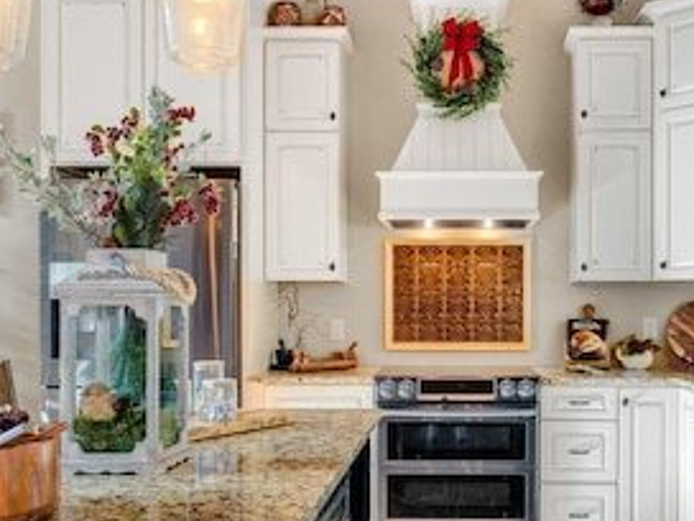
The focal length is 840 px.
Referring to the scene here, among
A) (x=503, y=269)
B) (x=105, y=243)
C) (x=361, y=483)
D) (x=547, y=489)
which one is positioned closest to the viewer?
(x=105, y=243)

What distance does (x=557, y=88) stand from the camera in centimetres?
463

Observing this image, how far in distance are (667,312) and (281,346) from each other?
2.13 m

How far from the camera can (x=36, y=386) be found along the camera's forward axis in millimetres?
4816

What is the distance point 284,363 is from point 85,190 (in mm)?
2728

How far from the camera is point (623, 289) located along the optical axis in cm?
449

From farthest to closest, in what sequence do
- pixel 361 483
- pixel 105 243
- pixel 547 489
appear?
pixel 547 489 → pixel 361 483 → pixel 105 243

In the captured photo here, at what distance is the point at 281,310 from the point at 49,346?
4.22 feet

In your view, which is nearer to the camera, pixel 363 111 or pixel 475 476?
pixel 475 476

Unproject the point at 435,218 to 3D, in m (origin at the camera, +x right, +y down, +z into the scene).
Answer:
(0.45, -0.20, 4.14)

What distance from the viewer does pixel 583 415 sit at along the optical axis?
379cm

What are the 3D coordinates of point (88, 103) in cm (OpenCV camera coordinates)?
(-121, -73, 423)

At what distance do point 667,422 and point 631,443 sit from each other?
0.19 meters

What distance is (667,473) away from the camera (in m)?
3.70

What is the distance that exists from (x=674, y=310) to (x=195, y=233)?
8.38 ft

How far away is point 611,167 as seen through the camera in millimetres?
4162

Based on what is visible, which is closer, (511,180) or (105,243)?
(105,243)

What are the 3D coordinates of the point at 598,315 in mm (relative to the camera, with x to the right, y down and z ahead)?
(1404, 307, 4506)

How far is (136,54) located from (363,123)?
124 cm

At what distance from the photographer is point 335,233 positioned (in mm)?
4231

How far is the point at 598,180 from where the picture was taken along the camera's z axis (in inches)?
164

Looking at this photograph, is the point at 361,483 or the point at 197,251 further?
the point at 197,251

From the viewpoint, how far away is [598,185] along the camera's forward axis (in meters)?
4.17
